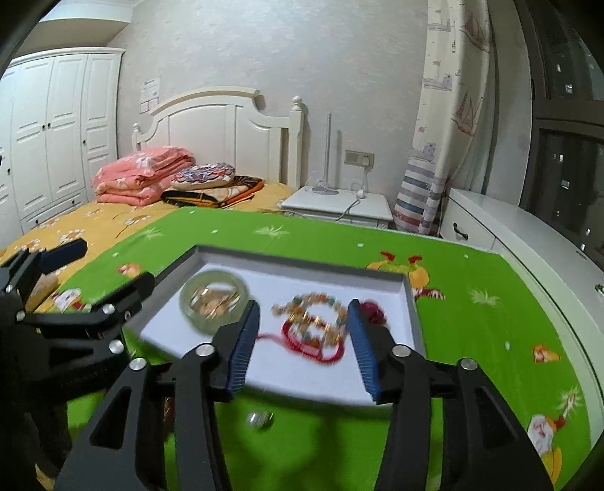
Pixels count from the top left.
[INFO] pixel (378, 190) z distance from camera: 135.2cm
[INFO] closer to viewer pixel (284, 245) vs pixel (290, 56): Pixel (284, 245)
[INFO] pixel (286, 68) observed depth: 112.4cm
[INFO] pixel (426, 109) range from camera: 84.3cm
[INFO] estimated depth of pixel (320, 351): 20.3cm
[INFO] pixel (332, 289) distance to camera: 28.5cm
